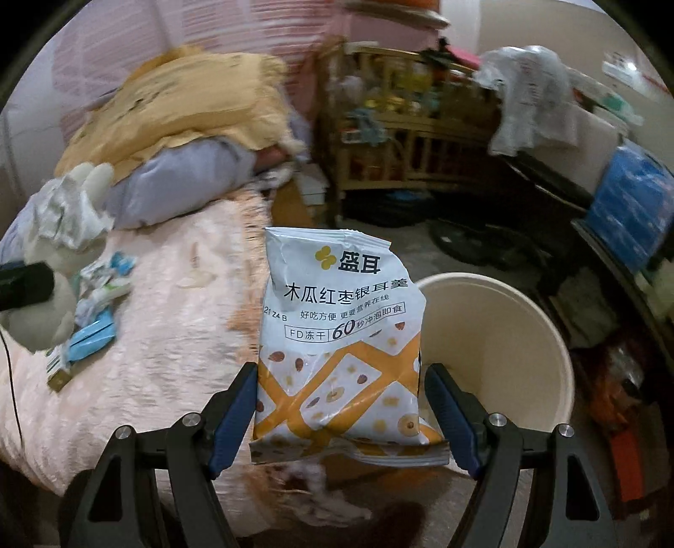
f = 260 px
**Determine whether the point at x=351, y=329 is positioned at a distance of less than 7.4 inches from the camera. Yes or no?**
yes

**Please tell me the depth of the point at x=470, y=422 as seen from the camera. Roughly is fine.**
3 inches or so.

**Let me know whether the point at x=118, y=264 is farther from the camera than 9 inches. Yes or no?**
yes

**Find the distance between the point at x=459, y=446 and the point at x=118, y=264. Roughly is fine.**
I'd say 21 inches.

**Give me the range from the camera to the point at x=322, y=213. Roughly is fine.**
I'd estimate 46 inches.

**Is the point at x=312, y=140 at less than 100 inches from the camera? Yes or no?**
yes

**Do you think the point at x=357, y=491 or the point at x=459, y=446 is closer to the camera?**
The point at x=459, y=446 is closer to the camera.

